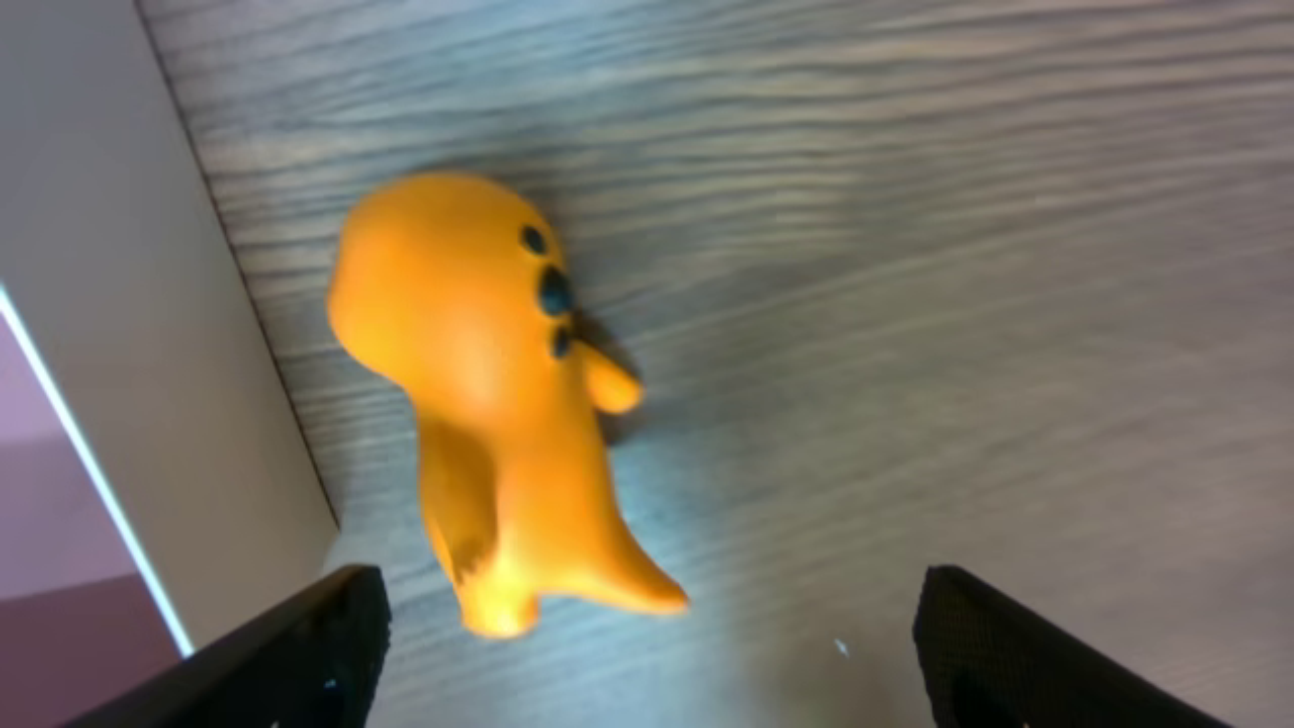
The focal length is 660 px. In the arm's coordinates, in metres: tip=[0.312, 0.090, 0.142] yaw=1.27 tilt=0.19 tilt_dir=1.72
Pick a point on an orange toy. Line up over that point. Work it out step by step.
Orange toy: at (451, 302)
Spot straight below the gripper: (582, 364)
Error right in the image: about -0.033 m
Error up in the image: about 0.022 m
Image right, in the arm's axes = (cos(yaw), sin(yaw)) = (cos(1.27), sin(1.27)) = (0.296, 0.955)
Image up, in the arm's axes = (-sin(yaw), cos(yaw)) = (-0.955, 0.296)
Move = error right * image right + error up * image up = -0.033 * (0.296, 0.955) + 0.022 * (-0.955, 0.296) = (-0.031, -0.025) m
New position = tip + move = (0.312, 0.090) + (-0.031, -0.025) = (0.281, 0.065) m
Length of the move = sqrt((-0.031)^2 + (-0.025)^2) = 0.040 m
Lined up already (within 0.02 m)? 0.040 >= 0.02, so no
